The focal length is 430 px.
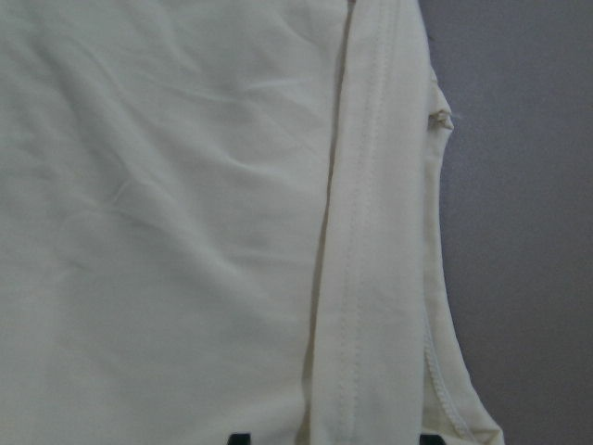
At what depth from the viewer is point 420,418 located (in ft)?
0.591

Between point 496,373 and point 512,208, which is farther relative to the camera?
point 512,208

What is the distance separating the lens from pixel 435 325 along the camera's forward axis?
19.5cm

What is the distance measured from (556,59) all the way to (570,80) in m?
0.014

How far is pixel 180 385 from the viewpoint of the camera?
17.3 cm

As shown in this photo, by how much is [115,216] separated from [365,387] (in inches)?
5.18

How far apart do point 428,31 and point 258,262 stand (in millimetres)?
165

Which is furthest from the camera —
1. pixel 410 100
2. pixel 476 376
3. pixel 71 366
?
pixel 410 100

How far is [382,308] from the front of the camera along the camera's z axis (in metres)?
0.190

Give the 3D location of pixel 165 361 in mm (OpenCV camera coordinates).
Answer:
(-54, 57, 175)

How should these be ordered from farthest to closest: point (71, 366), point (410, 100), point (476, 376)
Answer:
1. point (410, 100)
2. point (476, 376)
3. point (71, 366)

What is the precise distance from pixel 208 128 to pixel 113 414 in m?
0.131

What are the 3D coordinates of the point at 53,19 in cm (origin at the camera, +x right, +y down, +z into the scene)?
(-12.5, -10.3, 21.8)

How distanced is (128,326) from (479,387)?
15.7 cm

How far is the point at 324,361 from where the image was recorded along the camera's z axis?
0.181m

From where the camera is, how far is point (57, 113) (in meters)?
0.206

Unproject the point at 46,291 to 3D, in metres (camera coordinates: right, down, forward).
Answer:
(-0.104, 0.029, 0.177)

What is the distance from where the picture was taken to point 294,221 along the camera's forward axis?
0.201 metres

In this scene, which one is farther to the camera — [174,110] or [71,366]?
[174,110]

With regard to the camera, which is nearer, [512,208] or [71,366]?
[71,366]

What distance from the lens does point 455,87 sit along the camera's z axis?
0.773 feet

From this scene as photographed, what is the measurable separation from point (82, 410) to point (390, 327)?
129mm

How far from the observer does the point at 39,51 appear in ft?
0.700
